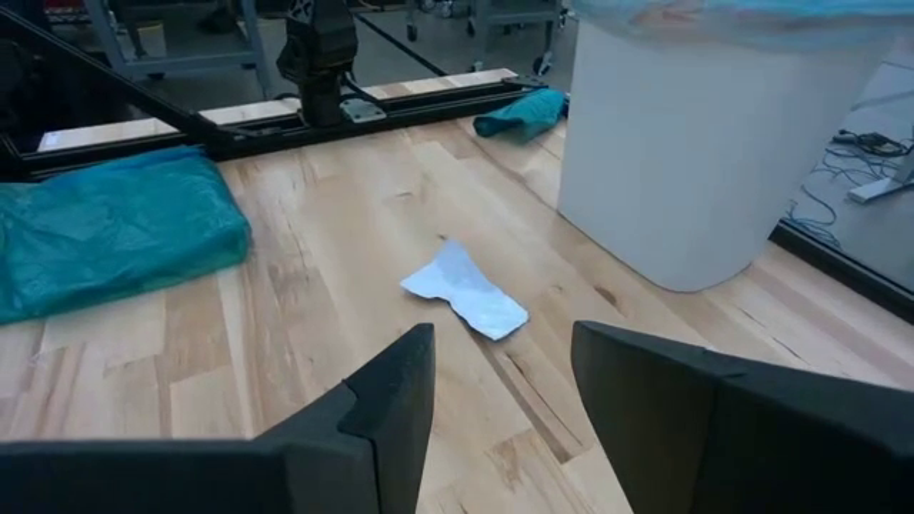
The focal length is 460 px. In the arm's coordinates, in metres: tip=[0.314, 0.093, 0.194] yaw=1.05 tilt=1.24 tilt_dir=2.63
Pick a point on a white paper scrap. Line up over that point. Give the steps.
White paper scrap: pixel (449, 279)
Spot straight below the gripper: below the image
Gap right in the image ≈ -0.025 m
Gap up in the image ≈ 0.249 m
Image right, in the arm's axes = (cos(yaw), sin(yaw)) = (cos(1.05), sin(1.05)) = (0.498, 0.867)
Image up, in the arm's axes = (-sin(yaw), cos(yaw)) = (-0.867, 0.498)
Move = gap right × image right + gap up × image up = -0.025 × (0.498, 0.867) + 0.249 × (-0.867, 0.498) = (-0.228, 0.102) m
Goal = tip + move = (0.314, 0.093) + (-0.228, 0.102) = (0.086, 0.195) m
Length of the move = √((-0.228)² + 0.102²) = 0.250 m
Lined up before moving (within 0.02 m)? 0.250 ≥ 0.02, so no
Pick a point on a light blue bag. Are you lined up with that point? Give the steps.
Light blue bag: pixel (801, 26)
Spot straight below the gripper: below the image
Gap right in the image ≈ 0.195 m
Gap up in the image ≈ 0.229 m
Image right, in the arm's axes = (cos(yaw), sin(yaw)) = (cos(1.05), sin(1.05)) = (0.498, 0.867)
Image up, in the arm's axes = (-sin(yaw), cos(yaw)) = (-0.867, 0.498)
Move = gap right × image right + gap up × image up = 0.195 × (0.498, 0.867) + 0.229 × (-0.867, 0.498) = (-0.101, 0.283) m
Goal = tip + move = (0.314, 0.093) + (-0.101, 0.283) = (0.213, 0.376) m
Length of the move = √((-0.101)² + 0.283²) = 0.300 m
Lined up (within 0.02 m)? 0.300 ≥ 0.02, so no
